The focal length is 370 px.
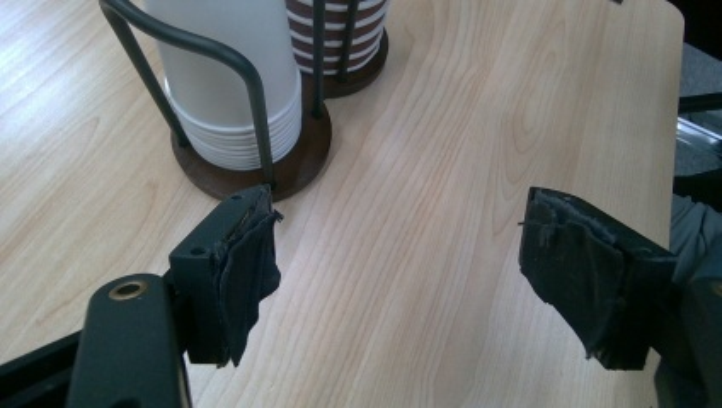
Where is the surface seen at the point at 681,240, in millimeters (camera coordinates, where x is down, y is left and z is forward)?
(29, -260, 297)

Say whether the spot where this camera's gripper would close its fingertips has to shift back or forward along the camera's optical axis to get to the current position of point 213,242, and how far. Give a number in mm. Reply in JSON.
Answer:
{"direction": "back", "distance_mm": 39}

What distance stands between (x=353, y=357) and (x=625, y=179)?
255 mm

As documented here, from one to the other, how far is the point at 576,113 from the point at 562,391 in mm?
223

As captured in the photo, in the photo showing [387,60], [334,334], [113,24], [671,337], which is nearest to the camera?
[671,337]

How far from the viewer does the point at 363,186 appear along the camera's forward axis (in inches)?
10.24

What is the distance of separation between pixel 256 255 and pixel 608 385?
248 millimetres

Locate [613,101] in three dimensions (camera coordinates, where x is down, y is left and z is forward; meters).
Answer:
(-0.092, -0.226, 0.327)

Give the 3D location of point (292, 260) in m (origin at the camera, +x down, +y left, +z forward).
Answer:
(0.036, 0.043, 0.233)

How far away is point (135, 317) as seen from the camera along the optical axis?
0.198 feet

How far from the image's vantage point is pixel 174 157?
250 mm

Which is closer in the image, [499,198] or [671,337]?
[671,337]

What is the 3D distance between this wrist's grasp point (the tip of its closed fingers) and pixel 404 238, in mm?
140

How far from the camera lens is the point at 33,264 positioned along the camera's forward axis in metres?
0.212

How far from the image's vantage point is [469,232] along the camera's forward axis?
257mm

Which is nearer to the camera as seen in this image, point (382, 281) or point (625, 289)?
point (625, 289)

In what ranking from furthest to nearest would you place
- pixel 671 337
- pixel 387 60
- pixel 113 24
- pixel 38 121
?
1. pixel 387 60
2. pixel 38 121
3. pixel 113 24
4. pixel 671 337

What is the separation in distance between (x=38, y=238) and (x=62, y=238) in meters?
0.013

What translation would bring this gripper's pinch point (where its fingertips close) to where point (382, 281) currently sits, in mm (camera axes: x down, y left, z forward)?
(47, -4, 124)

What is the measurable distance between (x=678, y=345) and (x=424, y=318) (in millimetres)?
176

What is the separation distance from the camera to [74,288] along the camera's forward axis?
0.210 metres

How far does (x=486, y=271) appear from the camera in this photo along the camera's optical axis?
0.811 ft

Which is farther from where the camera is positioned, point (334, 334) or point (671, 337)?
point (334, 334)

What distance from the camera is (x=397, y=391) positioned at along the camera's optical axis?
8.29 inches

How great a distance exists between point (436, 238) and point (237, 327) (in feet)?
0.621

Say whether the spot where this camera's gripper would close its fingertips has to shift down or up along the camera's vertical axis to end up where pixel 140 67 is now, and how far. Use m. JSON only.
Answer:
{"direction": "up", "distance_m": 0.068}

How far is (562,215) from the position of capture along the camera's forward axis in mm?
83
